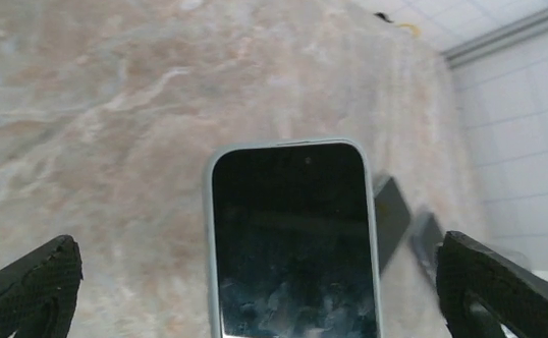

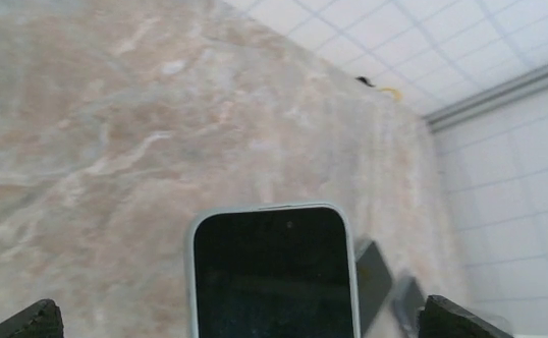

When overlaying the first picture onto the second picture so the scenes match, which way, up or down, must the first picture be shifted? down
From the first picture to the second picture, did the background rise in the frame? no
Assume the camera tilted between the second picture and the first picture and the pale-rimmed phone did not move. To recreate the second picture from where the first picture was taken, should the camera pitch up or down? up
